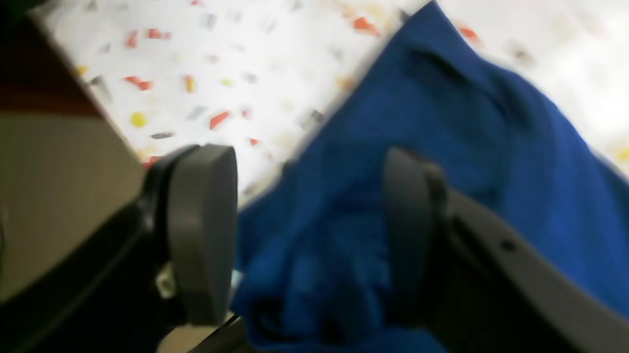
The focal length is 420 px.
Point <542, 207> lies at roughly 0.162 m from the camera.
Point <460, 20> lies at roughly 0.202 m from the camera.
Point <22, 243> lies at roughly 1.529 m from the camera.
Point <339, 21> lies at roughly 0.225 m from the camera.
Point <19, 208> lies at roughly 1.509 m from the camera.
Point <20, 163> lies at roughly 1.472 m from the camera.
